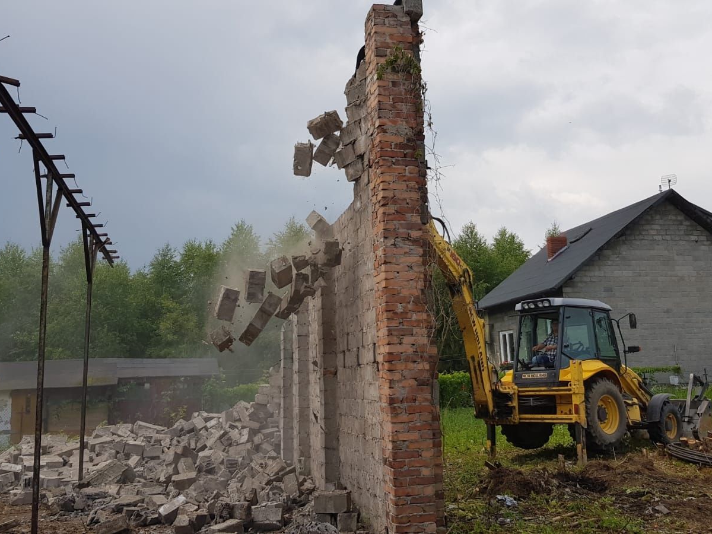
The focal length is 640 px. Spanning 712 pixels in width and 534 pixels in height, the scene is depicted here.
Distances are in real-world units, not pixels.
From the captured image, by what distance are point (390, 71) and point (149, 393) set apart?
891 inches

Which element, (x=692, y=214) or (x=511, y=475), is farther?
(x=692, y=214)

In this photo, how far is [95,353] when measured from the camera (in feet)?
137

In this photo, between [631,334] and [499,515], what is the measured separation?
42.2 feet

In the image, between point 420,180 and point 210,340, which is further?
point 210,340

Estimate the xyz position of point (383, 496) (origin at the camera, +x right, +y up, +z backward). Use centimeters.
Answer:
(27, -221, -614)

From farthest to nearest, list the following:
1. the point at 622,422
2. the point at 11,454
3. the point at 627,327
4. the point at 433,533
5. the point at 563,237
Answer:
the point at 563,237 → the point at 627,327 → the point at 11,454 → the point at 622,422 → the point at 433,533

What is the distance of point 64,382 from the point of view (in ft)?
77.1

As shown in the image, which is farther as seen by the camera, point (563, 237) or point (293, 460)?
point (563, 237)

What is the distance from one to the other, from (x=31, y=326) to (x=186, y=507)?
125 ft

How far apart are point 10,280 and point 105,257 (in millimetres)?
35987

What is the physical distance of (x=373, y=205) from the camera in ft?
21.2

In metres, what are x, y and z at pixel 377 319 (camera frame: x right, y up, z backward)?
(0.21, -0.51, -6.19)

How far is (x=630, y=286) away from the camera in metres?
18.6

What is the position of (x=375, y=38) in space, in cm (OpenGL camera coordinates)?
(20, 225, -626)

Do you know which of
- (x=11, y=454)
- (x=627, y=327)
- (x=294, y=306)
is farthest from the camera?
(x=627, y=327)

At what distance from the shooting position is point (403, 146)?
621 centimetres

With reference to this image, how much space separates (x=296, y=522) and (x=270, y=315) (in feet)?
8.14

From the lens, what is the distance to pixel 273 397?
16.2 m

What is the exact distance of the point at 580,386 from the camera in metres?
10.1

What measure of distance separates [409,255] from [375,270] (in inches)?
16.5

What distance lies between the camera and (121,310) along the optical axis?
44041 millimetres

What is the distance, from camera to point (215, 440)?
47.5 ft
